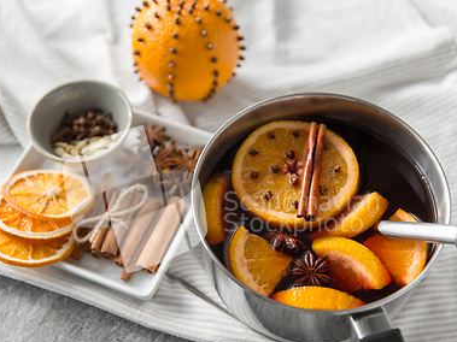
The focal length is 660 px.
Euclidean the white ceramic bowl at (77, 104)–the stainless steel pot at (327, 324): 0.25m
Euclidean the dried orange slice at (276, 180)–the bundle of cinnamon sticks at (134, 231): 0.11m
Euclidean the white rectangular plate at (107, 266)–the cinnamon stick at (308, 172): 0.15m
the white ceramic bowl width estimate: 0.08m
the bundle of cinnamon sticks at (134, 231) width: 0.07m
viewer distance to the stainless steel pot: 0.36m
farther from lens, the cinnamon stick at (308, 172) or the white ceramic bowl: the white ceramic bowl
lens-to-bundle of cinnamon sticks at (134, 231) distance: 0.46m
